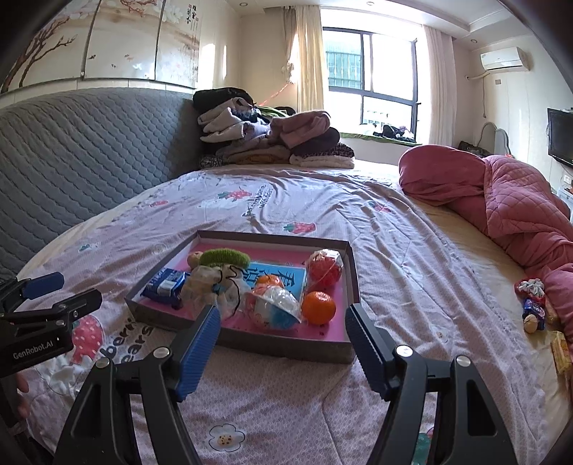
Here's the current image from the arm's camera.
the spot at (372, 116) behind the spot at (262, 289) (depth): 2523 millimeters
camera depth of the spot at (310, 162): 1173 millimeters
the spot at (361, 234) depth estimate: 469 millimeters
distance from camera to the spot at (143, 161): 845 millimeters
